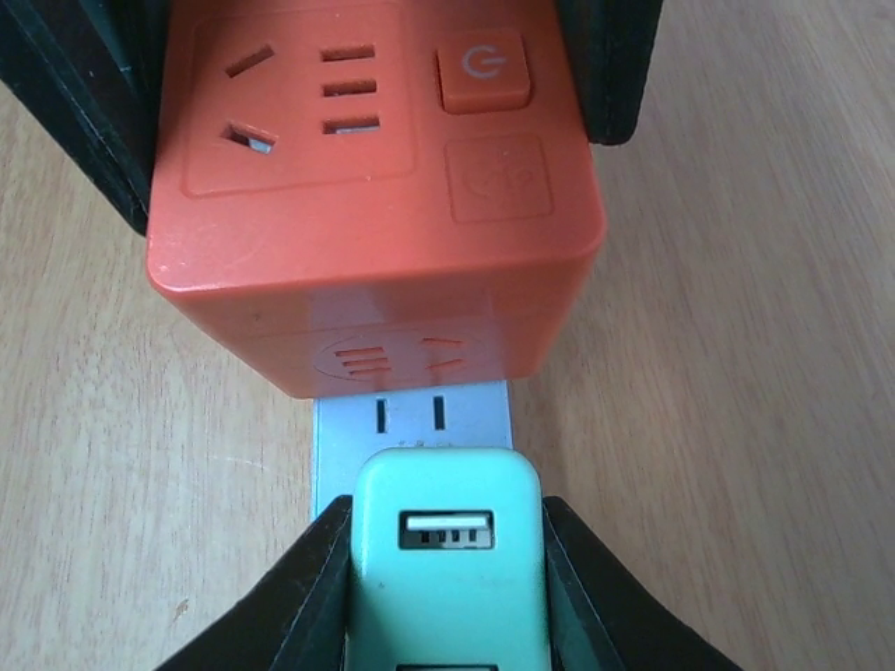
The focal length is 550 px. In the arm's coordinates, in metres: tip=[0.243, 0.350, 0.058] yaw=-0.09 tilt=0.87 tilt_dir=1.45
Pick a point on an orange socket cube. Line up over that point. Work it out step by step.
Orange socket cube: at (378, 220)
Spot straight below the gripper: (447, 526)
Error right in the image: about -0.009 m
Error up in the image: about 0.033 m
Image right, in the arm's axes = (cos(yaw), sin(yaw)) = (cos(-0.09), sin(-0.09)) = (0.996, -0.090)
Image up, in the arm's axes = (-sin(yaw), cos(yaw)) = (0.090, 0.996)
Move = error right * image right + error up * image up = -0.009 * (0.996, -0.090) + 0.033 * (0.090, 0.996) = (-0.006, 0.034) m
Goal = tip + move = (0.243, 0.350) + (-0.006, 0.034) = (0.237, 0.384) m
Distance to move = sqrt((-0.006)^2 + 0.034^2) = 0.035 m
Lined up before moving (within 0.02 m)? 0.035 >= 0.02, so no
